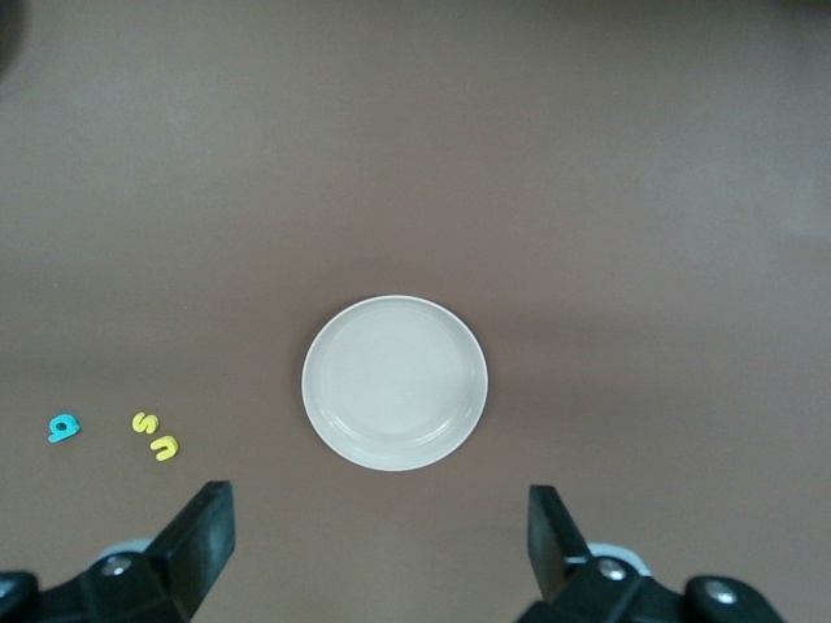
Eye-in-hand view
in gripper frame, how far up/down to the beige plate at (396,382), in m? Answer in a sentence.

The up/down offset of the beige plate at (396,382) from the tool axis, in the gripper frame, is 0.062 m down.

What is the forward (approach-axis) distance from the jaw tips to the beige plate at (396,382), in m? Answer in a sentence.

In the gripper's forward direction, the gap from the tips to the beige plate at (396,382) measures 0.390 m.

